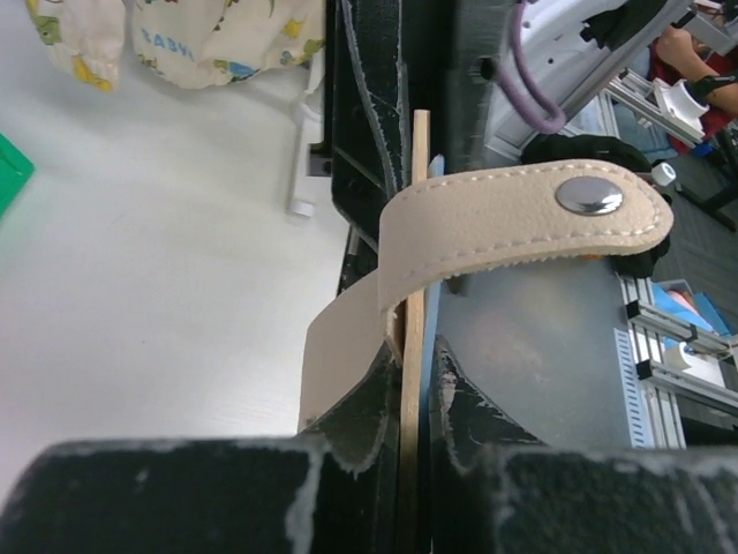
How far is the surface at 573,369 from me, looking through this camera?
A) 39.2 centimetres
B) 69.8 centimetres
B)
Depth reading at the surface at 319,236?
A) 62.4 centimetres
B) 37.4 centimetres
A)
How far does the camera sit from the surface at 332,282?
A) 35.5 centimetres
B) 60.1 centimetres
B)
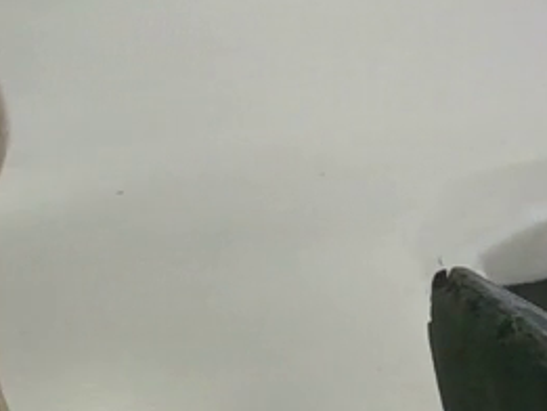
How far is the surface at 11,53 from me, looking through this camera?
A) 57.6 centimetres
B) 27.7 centimetres
A)
Depth reading at the surface at 388,217?
A) 29.9 centimetres
B) 55.6 centimetres
B)
How far does the camera sit from the surface at 512,277?
A) 105.1 centimetres
B) 53.1 centimetres
C) 207.9 centimetres
B)
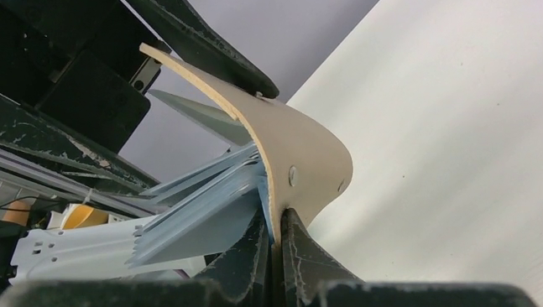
How far is the surface at 295,197 from me, looking through this camera?
A) 3.5 centimetres
B) 7.0 centimetres
C) 14.0 centimetres
C)
Depth reading at the surface at 311,234?
A) 86.7 centimetres
B) 49.0 centimetres
B)
How far does the camera sit from the surface at 344,36?
A) 98.0 centimetres
B) 67.8 centimetres
B)
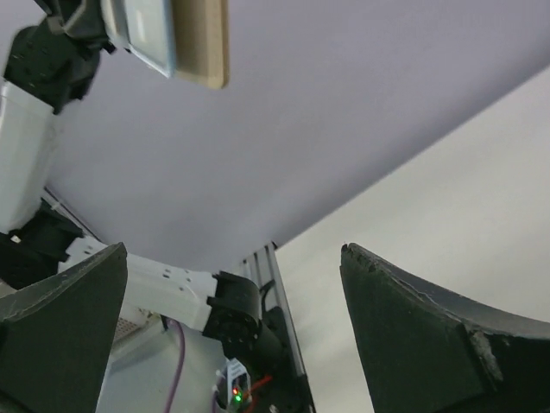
How far is the surface at 410,66 from me, looking through this camera?
A) 71.8 centimetres
B) 42.2 centimetres
A)
Depth reading at the surface at 41,248?
A) 41.5 centimetres
B) 27.7 centimetres
A)
How far does the camera sit from the surface at 76,121?
A) 67.7 centimetres
B) 45.8 centimetres
C) 31.0 centimetres
A)
